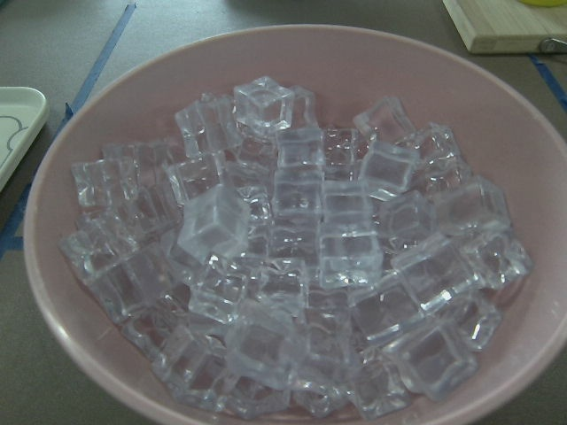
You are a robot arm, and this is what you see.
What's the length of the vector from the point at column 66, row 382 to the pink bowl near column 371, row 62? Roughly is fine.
Roughly 23 cm.
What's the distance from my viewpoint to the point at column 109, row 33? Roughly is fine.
Roughly 42 cm.
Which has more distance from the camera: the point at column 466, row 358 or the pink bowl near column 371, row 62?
The pink bowl near column 371, row 62.
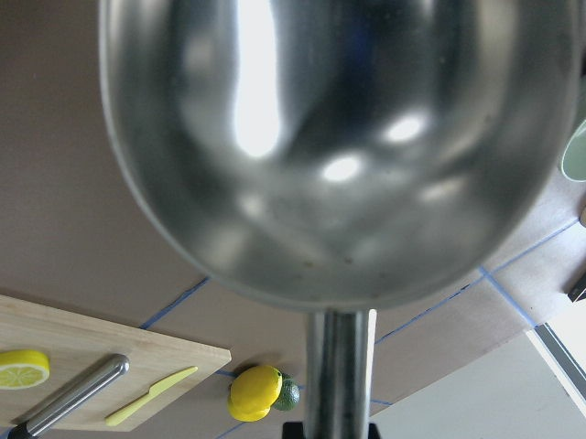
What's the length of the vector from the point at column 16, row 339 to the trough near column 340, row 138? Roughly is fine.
Roughly 45 cm.
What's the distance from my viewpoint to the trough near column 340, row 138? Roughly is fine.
Roughly 12 cm.
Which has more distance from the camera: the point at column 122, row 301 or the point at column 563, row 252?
The point at column 563, row 252.
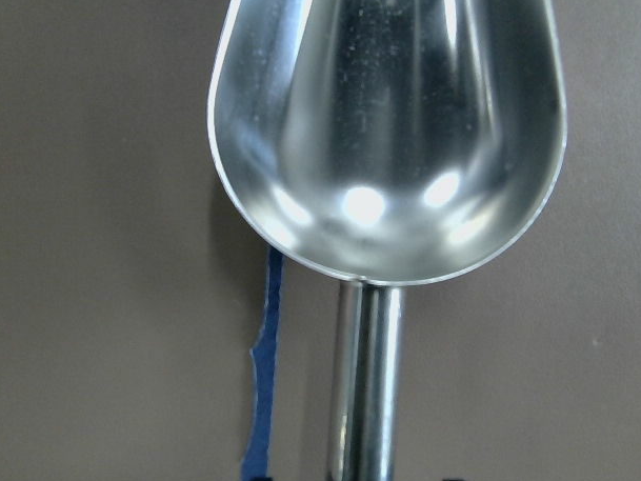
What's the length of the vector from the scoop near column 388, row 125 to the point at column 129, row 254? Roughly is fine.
Roughly 10 cm.
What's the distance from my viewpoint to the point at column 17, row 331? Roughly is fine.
Roughly 18 cm.
